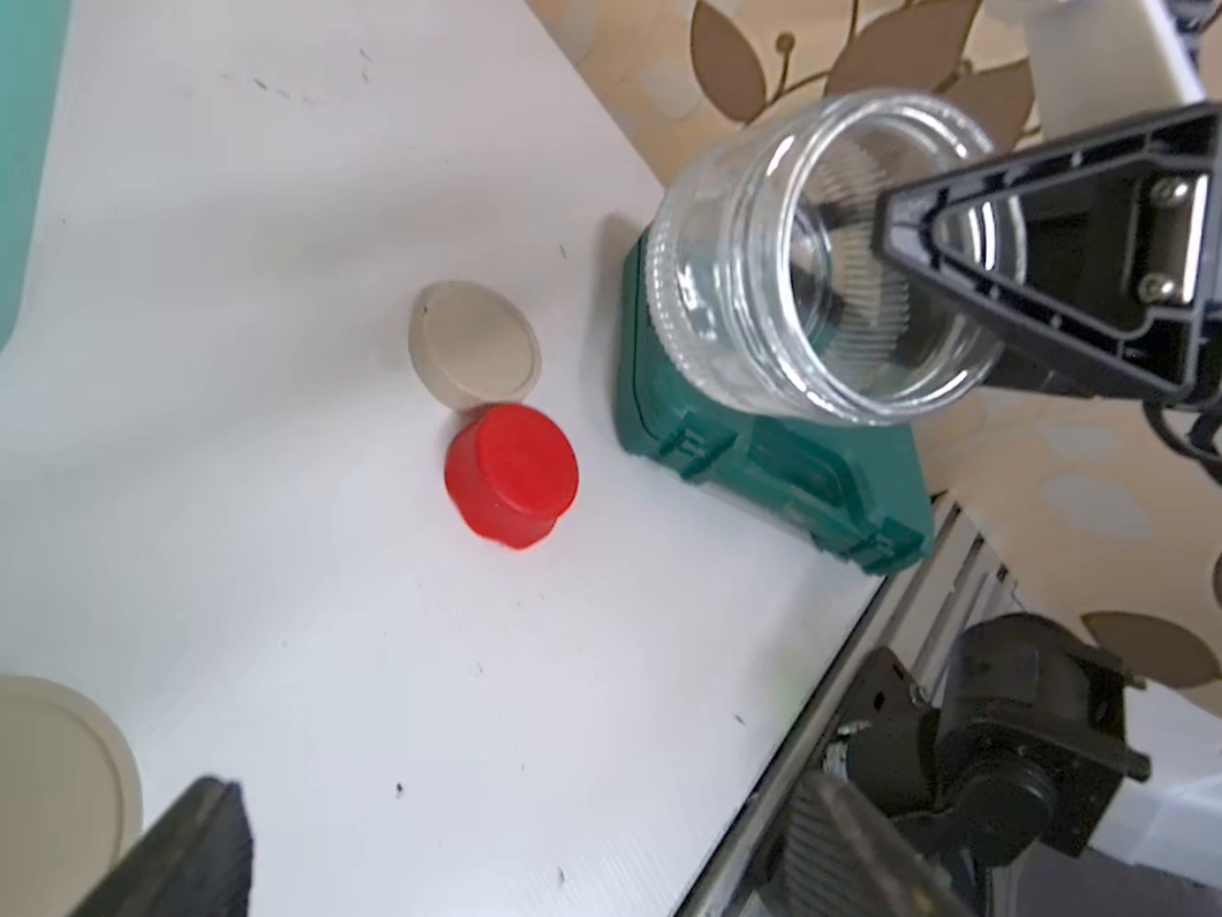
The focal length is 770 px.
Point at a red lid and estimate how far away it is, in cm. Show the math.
Location: (513, 464)
Edge pixels: (465, 521), (558, 428)
Apparent span = √((558 − 465)² + (521 − 428)²) = 132 px
True span ≈ 7.0 cm
Depth = focal length × true span / apparent span = 770 × 7.0 / 132 = 40.8 cm
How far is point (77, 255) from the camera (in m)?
0.37
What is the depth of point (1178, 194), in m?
0.18
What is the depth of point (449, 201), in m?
0.52
